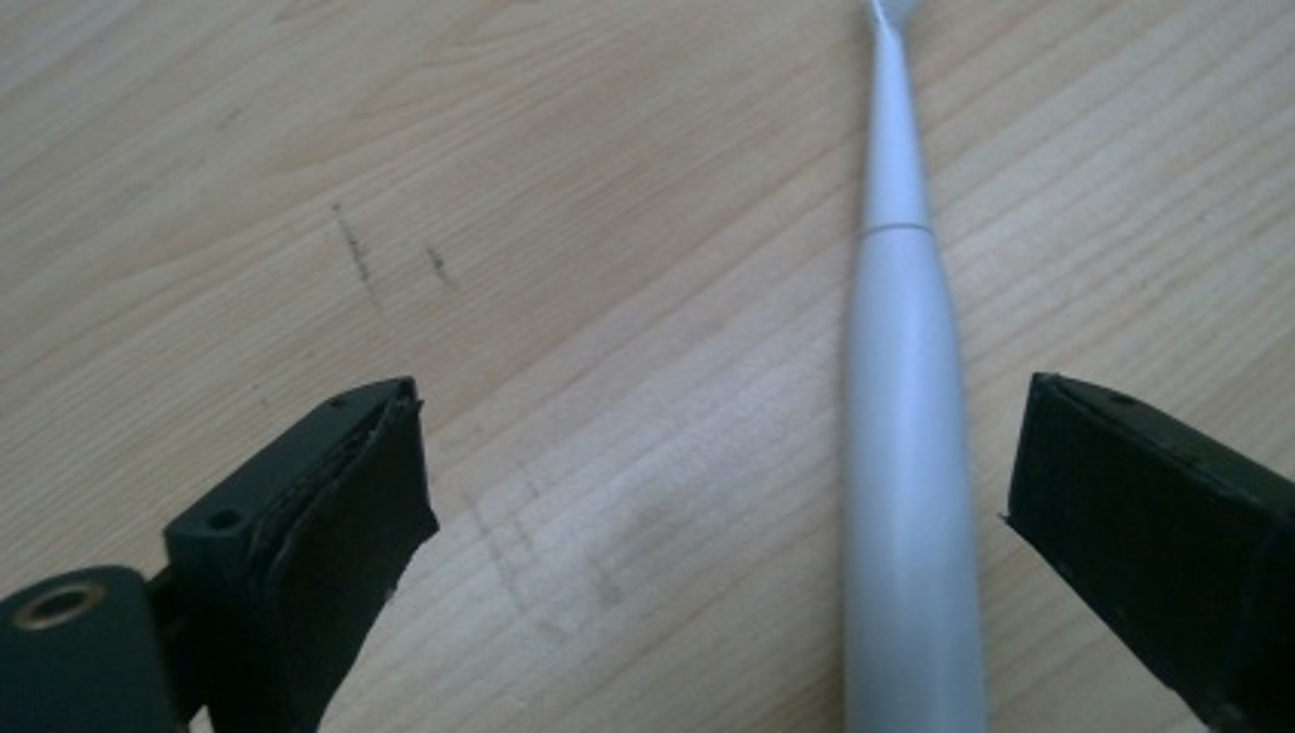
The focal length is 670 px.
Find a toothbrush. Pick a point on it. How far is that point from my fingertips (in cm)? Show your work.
Where the fingertips would meet: at (704, 410), depth ≈ 11.4 cm
Toothbrush: at (911, 459), depth ≈ 13.0 cm
Ahead = object depth - fingertip depth = 13.0 - 11.4 = 1.6 cm
Right of the fingertips ≈ 4.2 cm
Down from the fingertips ≈ 1.1 cm
Distance = √(ahead² + right² + down²) = √(1.6² + 4.2² + 1.1²) = 4.6 cm
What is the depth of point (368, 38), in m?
0.22
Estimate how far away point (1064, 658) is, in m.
0.13
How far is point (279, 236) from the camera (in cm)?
20.3
